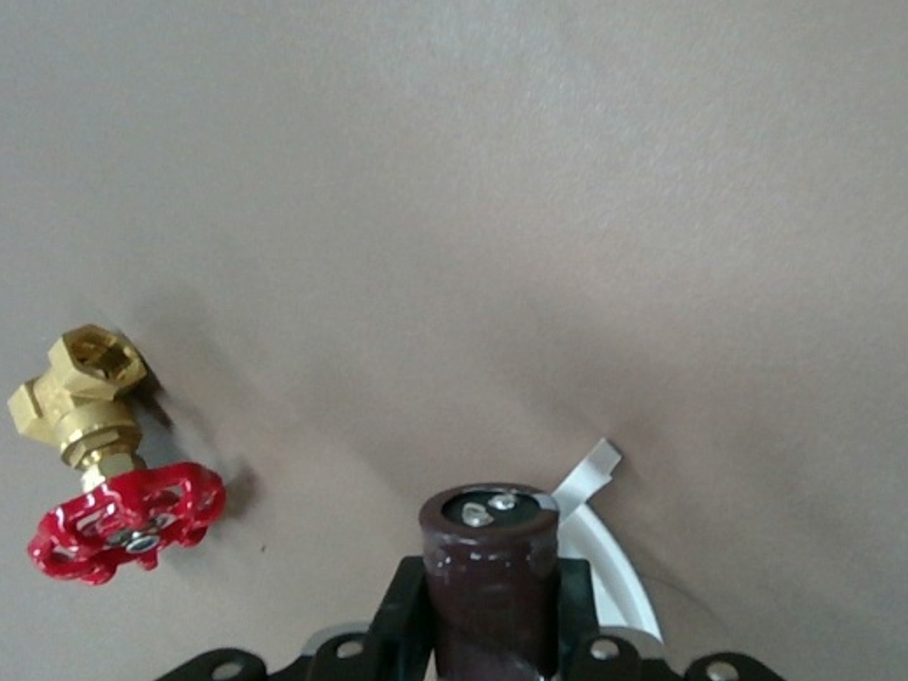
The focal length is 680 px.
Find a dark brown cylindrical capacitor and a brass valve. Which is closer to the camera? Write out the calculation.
Dark brown cylindrical capacitor: pixel (488, 533), depth ≈ 13.4 cm
Brass valve: pixel (69, 408), depth ≈ 20.6 cm
Depths: 13.4 < 20.6
Closer to the camera: dark brown cylindrical capacitor
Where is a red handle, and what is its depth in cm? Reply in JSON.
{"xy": [139, 513], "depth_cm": 18.6}
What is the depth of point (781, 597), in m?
0.179
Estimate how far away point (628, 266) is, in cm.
17.8
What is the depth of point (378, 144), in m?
0.191
